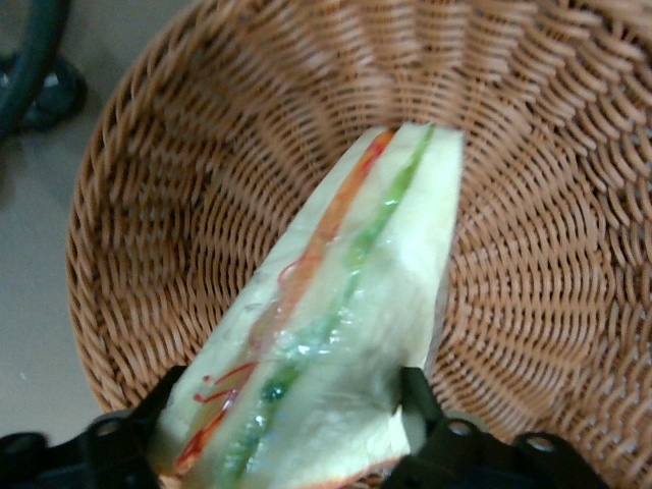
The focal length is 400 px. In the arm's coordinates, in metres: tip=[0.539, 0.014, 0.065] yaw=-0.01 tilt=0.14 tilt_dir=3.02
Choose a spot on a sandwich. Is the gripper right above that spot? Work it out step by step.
Sandwich: at (326, 326)
Spot straight below the gripper: (299, 376)
Error right in the picture ≈ 0.015 m
Error up in the picture ≈ 0.030 m
Picture right, in the arm's axes = (cos(yaw), sin(yaw)) = (cos(-0.01), sin(-0.01)) = (1.000, -0.010)
Picture up, in the arm's axes = (-sin(yaw), cos(yaw)) = (0.010, 1.000)
Move = error right × picture right + error up × picture up = 0.015 × (1.000, -0.010) + 0.030 × (0.010, 1.000) = (0.015, 0.030) m
New position = tip + move = (0.539, 0.014) + (0.015, 0.030) = (0.554, 0.044) m
Distance to move = √(0.015² + 0.030²) = 0.034 m
Lined up (within 0.02 m)? 0.034 ≥ 0.02, so no
